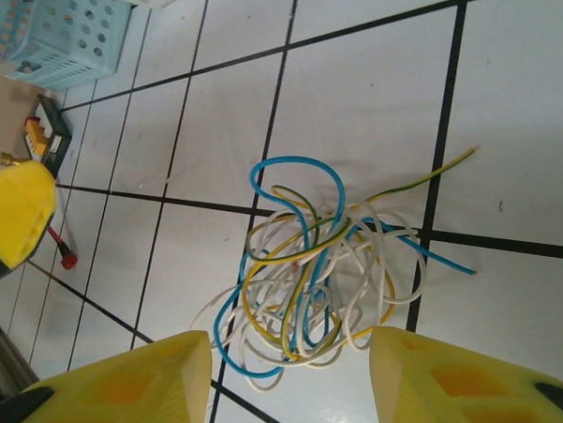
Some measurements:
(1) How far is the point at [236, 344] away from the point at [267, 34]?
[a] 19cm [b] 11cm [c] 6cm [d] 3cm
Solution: a
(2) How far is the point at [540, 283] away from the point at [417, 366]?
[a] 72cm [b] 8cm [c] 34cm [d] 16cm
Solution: b
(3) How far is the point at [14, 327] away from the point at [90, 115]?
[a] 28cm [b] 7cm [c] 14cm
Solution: a
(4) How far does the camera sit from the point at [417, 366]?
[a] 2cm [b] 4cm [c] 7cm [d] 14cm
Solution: c
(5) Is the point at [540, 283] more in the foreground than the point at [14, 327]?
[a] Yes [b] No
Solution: a
